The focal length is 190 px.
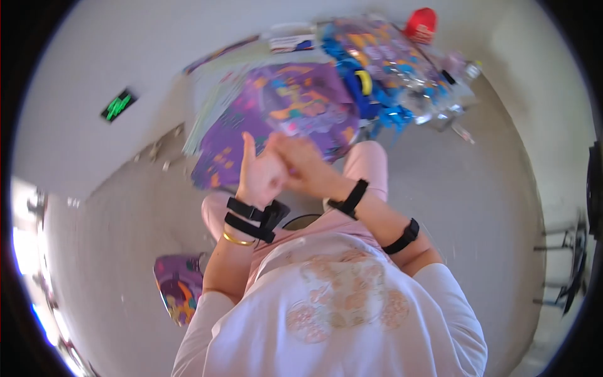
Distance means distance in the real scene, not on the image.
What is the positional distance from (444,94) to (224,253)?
1010 mm

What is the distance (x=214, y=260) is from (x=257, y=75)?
0.738 m

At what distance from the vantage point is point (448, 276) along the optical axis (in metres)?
0.222

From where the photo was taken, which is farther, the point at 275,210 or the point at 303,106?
the point at 303,106

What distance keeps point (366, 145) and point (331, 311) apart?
533 millimetres

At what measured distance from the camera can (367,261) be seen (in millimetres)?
227

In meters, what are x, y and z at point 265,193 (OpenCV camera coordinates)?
(-0.077, 0.004, 0.342)

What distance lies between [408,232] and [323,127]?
492 millimetres

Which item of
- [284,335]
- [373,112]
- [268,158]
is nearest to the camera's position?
[284,335]

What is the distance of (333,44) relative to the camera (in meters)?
0.781

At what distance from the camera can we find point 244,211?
1.084 ft

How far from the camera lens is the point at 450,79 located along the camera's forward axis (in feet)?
2.503

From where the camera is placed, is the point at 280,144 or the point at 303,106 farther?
the point at 303,106

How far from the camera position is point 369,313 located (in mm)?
166

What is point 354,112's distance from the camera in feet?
2.266

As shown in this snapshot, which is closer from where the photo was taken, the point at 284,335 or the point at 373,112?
the point at 284,335

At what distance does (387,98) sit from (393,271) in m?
0.713

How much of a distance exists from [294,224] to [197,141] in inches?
20.83

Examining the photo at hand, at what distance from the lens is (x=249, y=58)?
2.570ft

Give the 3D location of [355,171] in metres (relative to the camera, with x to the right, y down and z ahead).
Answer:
(0.145, -0.059, 0.577)

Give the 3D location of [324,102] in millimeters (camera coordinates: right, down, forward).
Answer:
(66, -346, 704)

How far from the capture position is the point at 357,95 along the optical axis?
651 mm

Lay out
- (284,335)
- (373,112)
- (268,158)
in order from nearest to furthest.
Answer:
(284,335) < (268,158) < (373,112)
